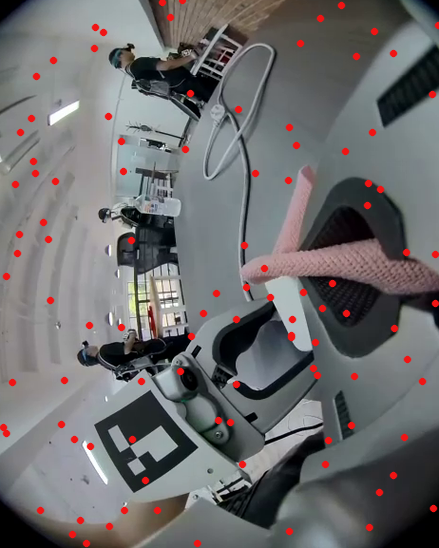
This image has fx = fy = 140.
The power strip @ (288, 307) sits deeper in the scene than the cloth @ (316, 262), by 50 millimetres.
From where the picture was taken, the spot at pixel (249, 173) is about 194 millimetres away.
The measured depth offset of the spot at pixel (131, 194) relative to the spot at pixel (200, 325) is 4010 millimetres.
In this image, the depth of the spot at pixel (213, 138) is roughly 286 millimetres.
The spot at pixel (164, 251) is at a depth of 1416 millimetres.
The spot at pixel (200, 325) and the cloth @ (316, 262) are 378 millimetres apart.
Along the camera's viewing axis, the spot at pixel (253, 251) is 202 millimetres out.
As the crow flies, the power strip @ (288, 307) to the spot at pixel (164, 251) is 1461 millimetres.
